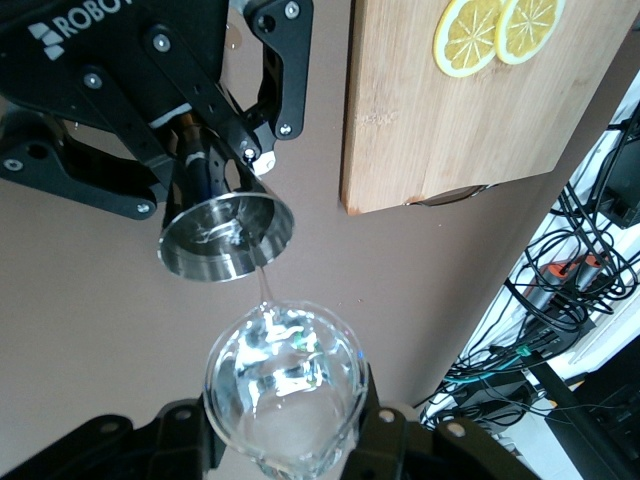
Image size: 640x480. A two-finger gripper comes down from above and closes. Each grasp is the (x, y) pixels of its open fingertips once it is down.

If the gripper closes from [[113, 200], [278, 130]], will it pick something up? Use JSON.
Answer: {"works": true}

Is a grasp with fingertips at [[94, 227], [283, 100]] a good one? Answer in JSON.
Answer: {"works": true}

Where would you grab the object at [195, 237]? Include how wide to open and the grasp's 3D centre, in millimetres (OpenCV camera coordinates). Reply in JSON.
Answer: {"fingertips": [[108, 207], [273, 118]], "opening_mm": 64, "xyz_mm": [-45, -27, 132]}

